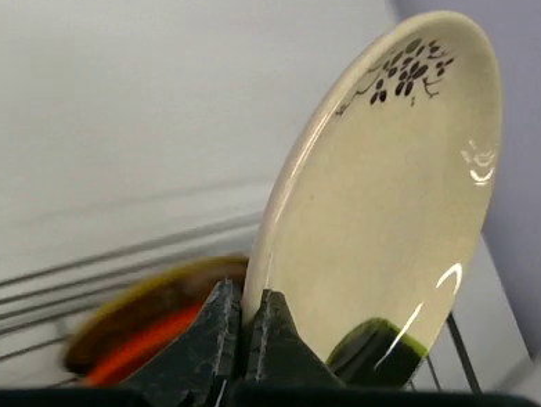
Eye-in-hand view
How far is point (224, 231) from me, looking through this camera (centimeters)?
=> 52.9cm
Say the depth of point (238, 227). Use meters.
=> 0.540m
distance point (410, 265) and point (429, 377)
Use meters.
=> 0.469m
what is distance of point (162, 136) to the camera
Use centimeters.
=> 52.6cm
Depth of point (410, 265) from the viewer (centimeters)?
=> 21.7cm
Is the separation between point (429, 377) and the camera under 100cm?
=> yep
